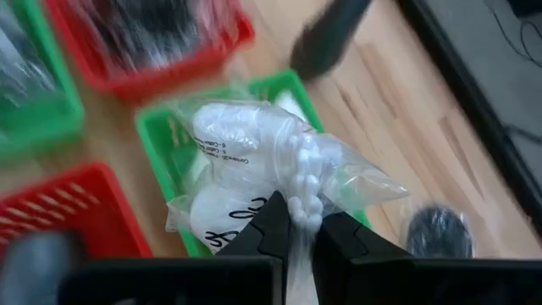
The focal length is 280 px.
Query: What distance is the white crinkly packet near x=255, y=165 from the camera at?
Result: ~10.6 cm
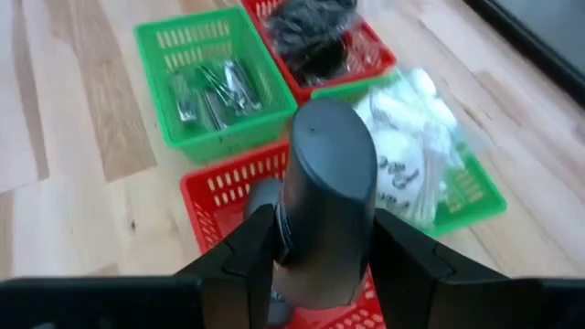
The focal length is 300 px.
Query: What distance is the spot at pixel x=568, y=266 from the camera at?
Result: ~27.3 cm
